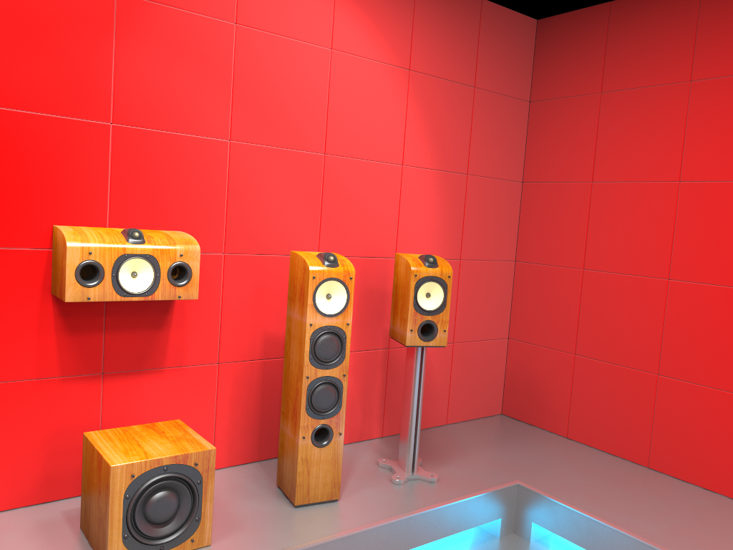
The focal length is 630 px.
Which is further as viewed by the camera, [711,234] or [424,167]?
[424,167]

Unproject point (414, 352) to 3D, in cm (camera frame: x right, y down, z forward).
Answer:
(22, 36, 295)

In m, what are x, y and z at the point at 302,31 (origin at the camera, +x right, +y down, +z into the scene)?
(-0.30, -1.13, 2.95)

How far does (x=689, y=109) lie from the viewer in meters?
3.18

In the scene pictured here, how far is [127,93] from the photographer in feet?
8.24

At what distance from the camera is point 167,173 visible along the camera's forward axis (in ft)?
8.67

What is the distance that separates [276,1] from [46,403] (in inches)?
77.1

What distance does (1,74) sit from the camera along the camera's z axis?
2.25m

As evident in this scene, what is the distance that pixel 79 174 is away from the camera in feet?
8.00

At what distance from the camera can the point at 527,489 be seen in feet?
9.78

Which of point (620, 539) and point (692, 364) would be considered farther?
point (692, 364)

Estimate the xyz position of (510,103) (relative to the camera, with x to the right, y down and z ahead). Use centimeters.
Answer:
(88, -104, 386)

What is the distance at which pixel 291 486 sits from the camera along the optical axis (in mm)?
2635

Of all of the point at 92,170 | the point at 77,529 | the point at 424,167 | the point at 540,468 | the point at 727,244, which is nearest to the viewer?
the point at 77,529

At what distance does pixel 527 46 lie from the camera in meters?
3.89

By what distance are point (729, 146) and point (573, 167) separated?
86 centimetres

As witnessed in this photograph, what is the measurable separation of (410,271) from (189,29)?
1.38 metres

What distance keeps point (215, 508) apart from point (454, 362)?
175cm

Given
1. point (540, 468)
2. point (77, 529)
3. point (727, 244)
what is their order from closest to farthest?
point (77, 529), point (727, 244), point (540, 468)

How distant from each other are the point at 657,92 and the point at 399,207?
1471 millimetres

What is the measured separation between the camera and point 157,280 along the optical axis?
2.43 metres

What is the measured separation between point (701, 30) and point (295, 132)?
2.07 metres

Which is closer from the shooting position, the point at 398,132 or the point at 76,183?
the point at 76,183
